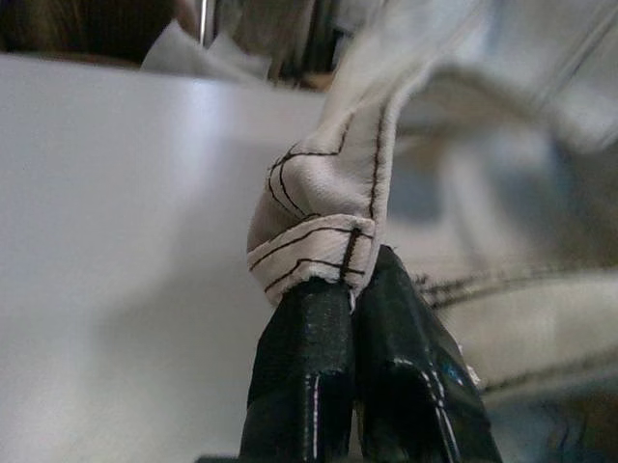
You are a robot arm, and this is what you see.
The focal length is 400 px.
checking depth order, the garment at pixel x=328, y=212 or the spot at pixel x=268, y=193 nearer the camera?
The garment at pixel x=328, y=212
